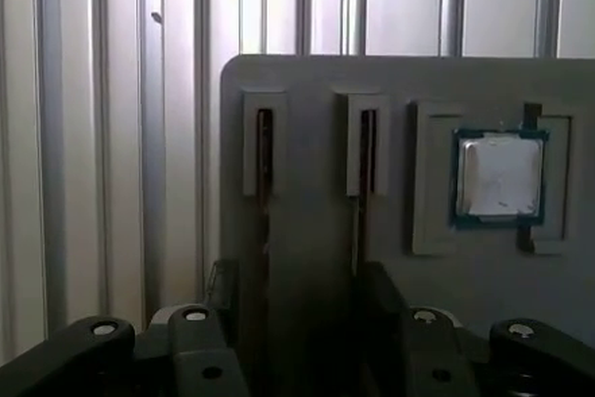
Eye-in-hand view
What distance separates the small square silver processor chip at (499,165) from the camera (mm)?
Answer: 198 millimeters.
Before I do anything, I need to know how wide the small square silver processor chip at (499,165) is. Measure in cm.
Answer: 3.2 centimeters.
